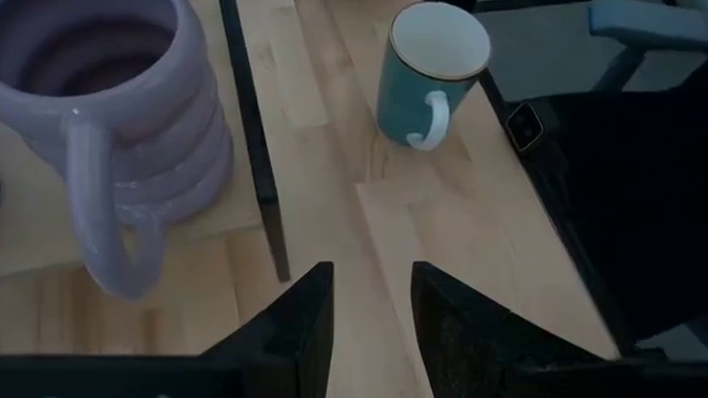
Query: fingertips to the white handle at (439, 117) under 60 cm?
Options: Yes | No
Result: Yes
